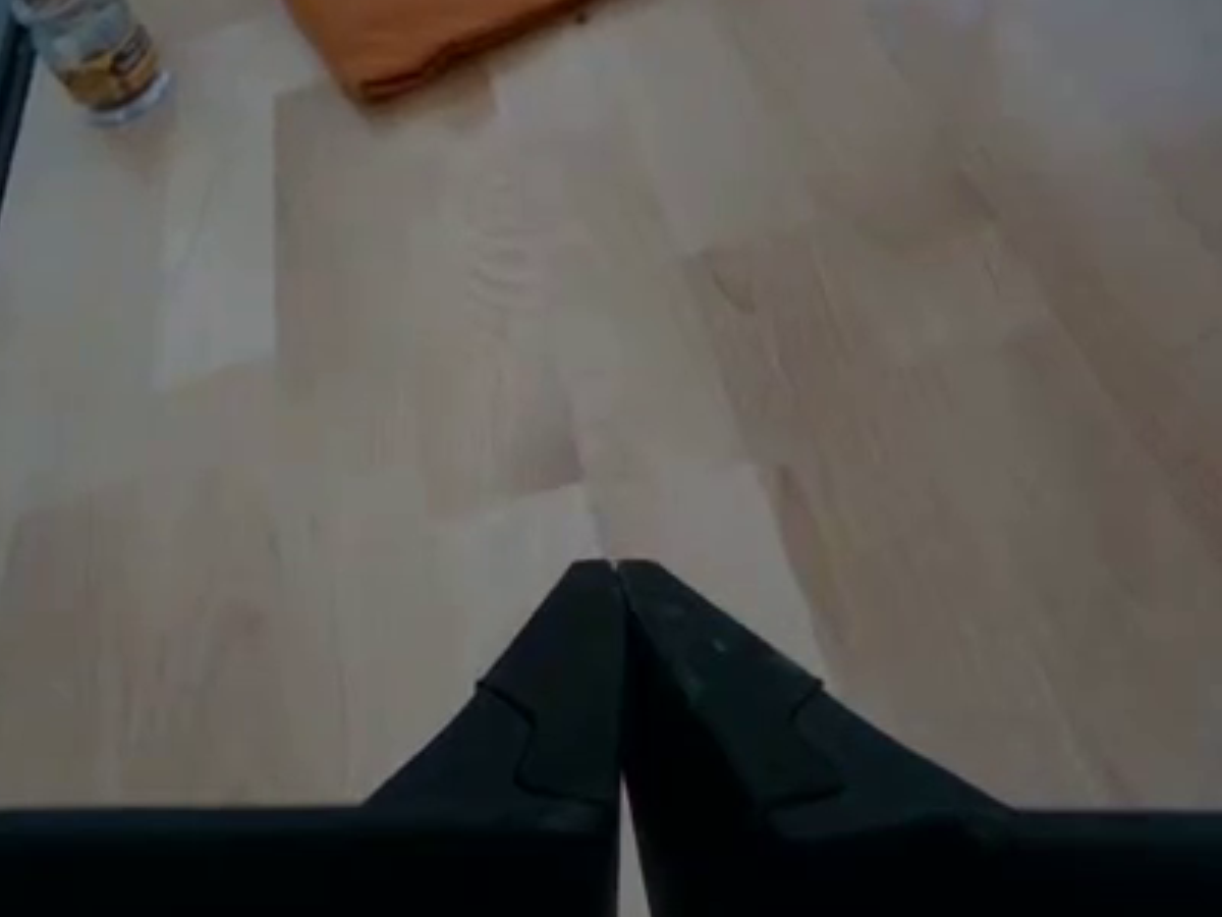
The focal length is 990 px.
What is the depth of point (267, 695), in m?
0.251
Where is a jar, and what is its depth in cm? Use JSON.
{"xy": [68, 4], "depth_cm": 37.7}
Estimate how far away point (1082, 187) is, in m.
0.280
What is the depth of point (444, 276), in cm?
31.9
